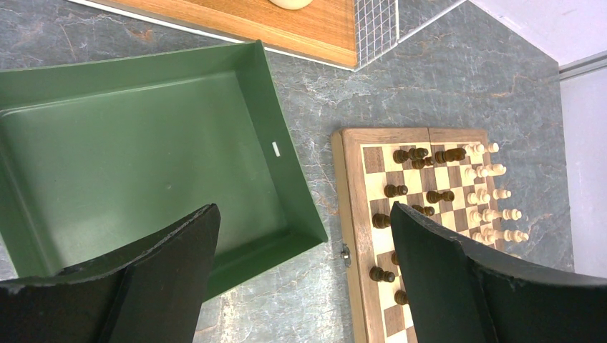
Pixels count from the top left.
distance from camera to the spot at (544,158)? Tell me briefly.

Maybe 25.0 inches.

does the spot at (7,150) sit further than 4 inches away from the lens
Write 1 for yes and 0 for no.

1

What's the camera's distance to the spot at (36,106)? Tell me briefly.

Roughly 9.0 inches.

Which is the closer of the two, the spot at (562,25) or the spot at (358,302)? Tell me briefly.

the spot at (358,302)

camera to the spot at (146,111) distance pls
Tell me briefly.

About 10.4 inches.

please estimate depth for the spot at (308,322)
Tell me briefly.

12.7 inches from the camera.

what's the real distance the spot at (358,302) to the spot at (146,111)
Answer in a sentence.

That's roughly 11.3 inches.

Quick check: how far is the spot at (544,158) from the spot at (562,25)? Answer in a sentence.

The distance is about 10.6 inches.

